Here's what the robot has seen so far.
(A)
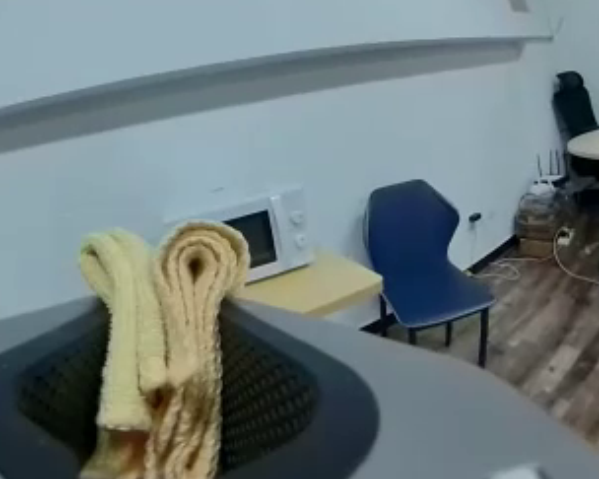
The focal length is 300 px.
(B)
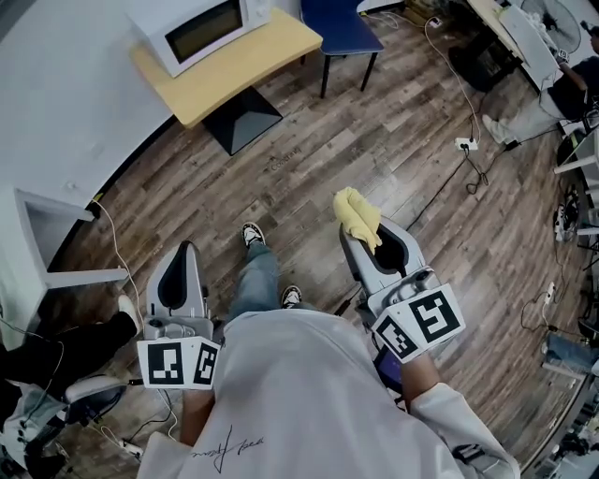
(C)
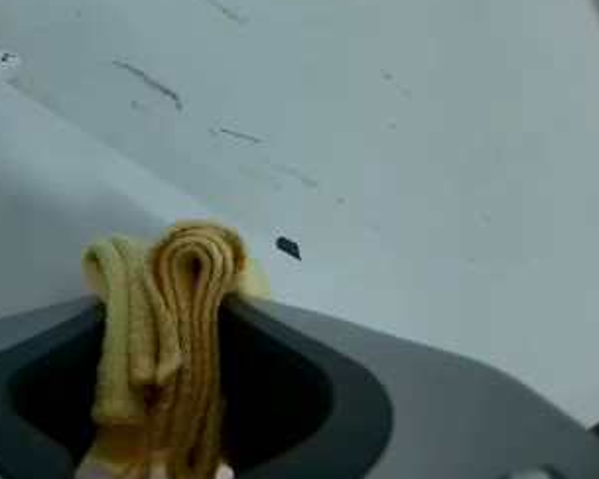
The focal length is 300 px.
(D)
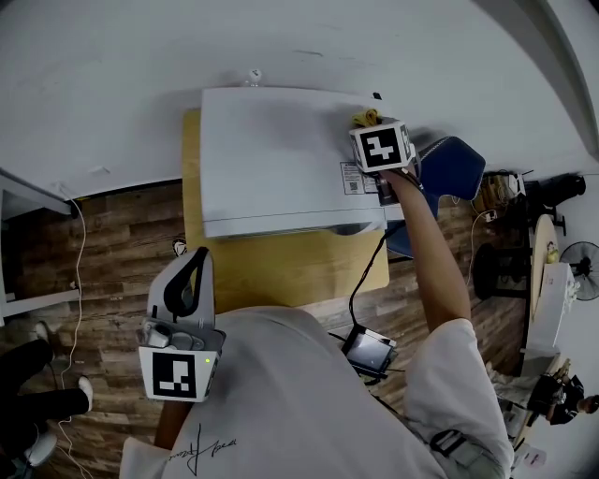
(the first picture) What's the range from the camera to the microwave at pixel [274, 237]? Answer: Approximately 0.933 m
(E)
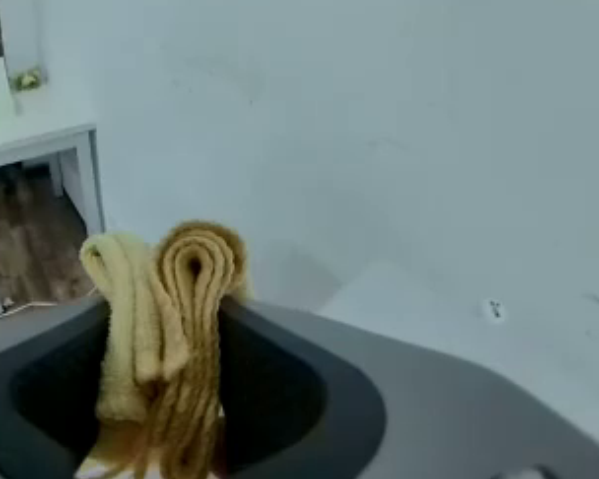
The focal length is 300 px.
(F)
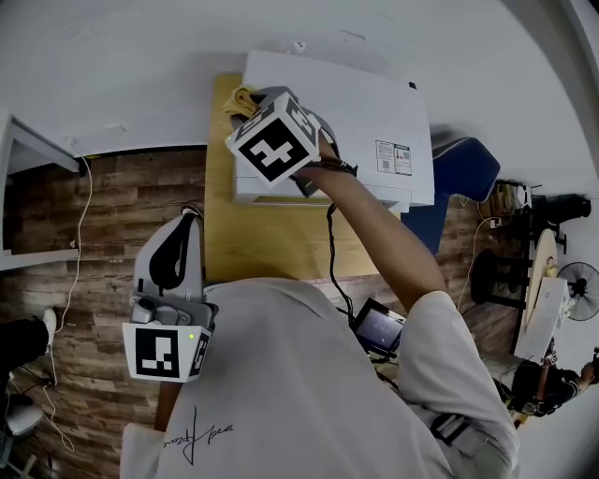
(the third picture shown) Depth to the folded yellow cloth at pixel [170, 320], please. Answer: Approximately 0.090 m
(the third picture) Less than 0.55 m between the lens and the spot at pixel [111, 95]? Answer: Yep
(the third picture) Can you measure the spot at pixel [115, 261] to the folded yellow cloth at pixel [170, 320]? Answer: Approximately 0.027 m
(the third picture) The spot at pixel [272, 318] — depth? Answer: Approximately 0.097 m
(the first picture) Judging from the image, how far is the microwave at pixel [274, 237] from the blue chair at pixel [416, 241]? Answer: Approximately 0.818 m
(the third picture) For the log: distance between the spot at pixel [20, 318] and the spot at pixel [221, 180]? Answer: Approximately 0.269 m
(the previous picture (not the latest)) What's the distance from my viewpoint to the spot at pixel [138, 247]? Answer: Approximately 0.095 m
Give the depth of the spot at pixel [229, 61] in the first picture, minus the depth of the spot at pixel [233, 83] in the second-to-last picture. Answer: 0.617 m
